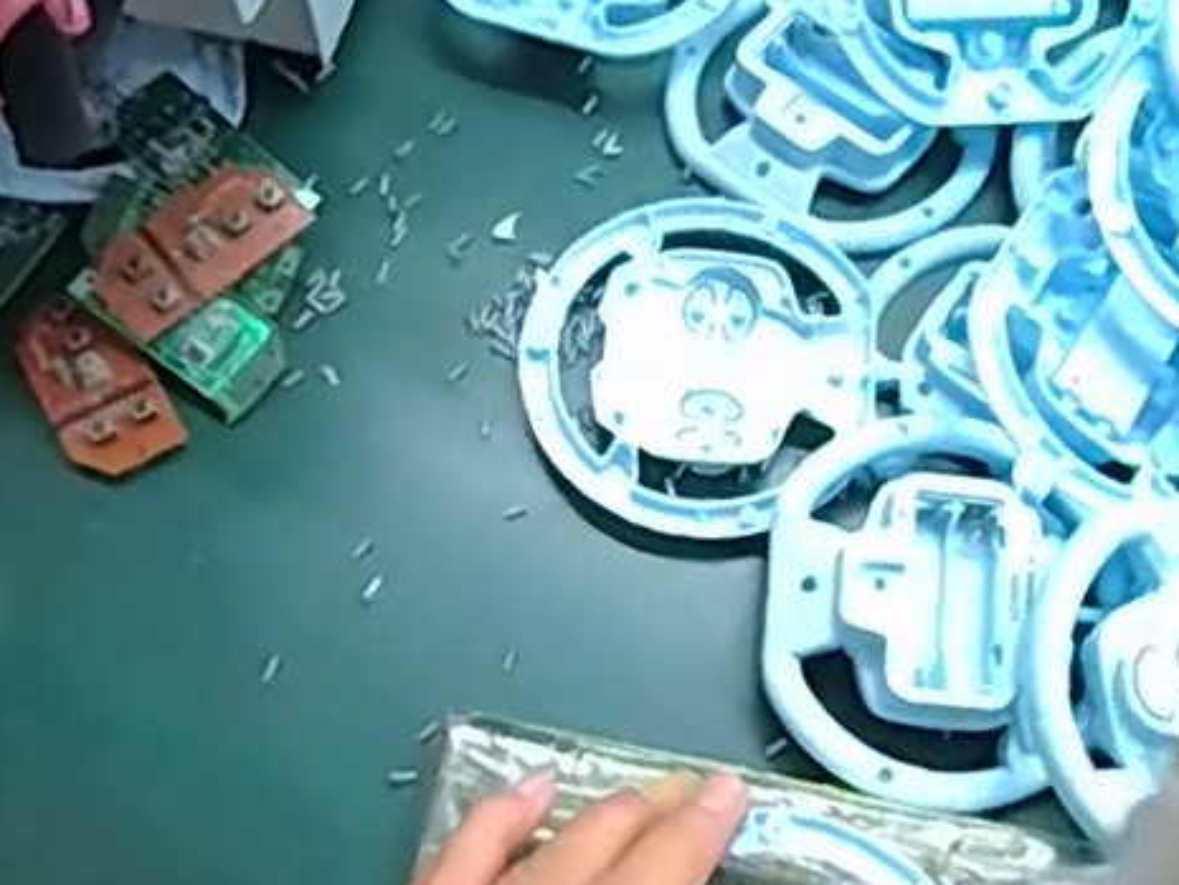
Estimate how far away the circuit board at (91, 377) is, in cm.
42.5
